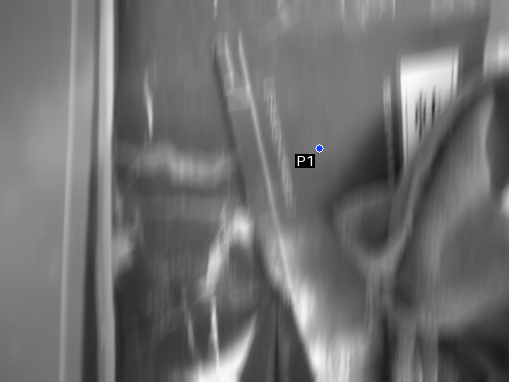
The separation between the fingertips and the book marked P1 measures 0.07 metres.
